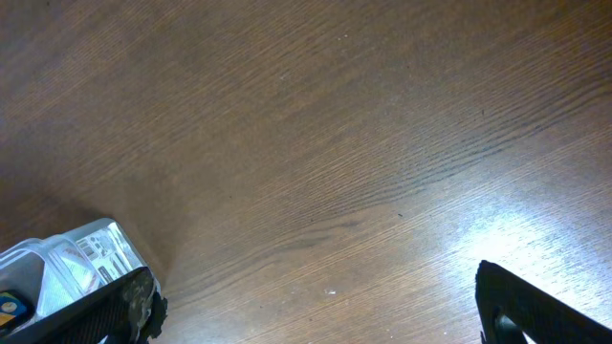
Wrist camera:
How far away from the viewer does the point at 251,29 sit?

0.301 m

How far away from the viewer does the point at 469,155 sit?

0.304 m

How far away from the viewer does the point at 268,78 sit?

0.308 m

